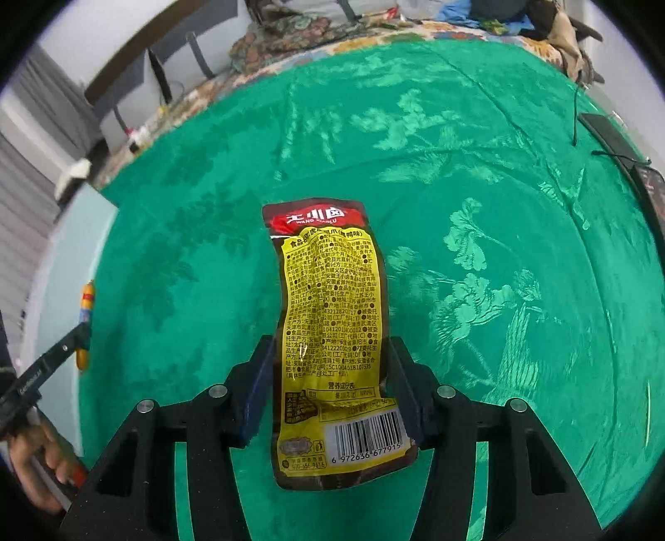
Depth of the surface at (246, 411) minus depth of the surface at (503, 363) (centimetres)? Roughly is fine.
-5 cm
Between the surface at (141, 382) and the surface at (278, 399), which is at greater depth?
the surface at (141, 382)
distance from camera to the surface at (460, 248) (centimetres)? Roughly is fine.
15 cm
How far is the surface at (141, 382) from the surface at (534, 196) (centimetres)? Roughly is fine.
39 cm
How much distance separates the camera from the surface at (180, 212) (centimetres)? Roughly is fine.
27 cm
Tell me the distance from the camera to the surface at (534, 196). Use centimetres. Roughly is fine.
14 cm
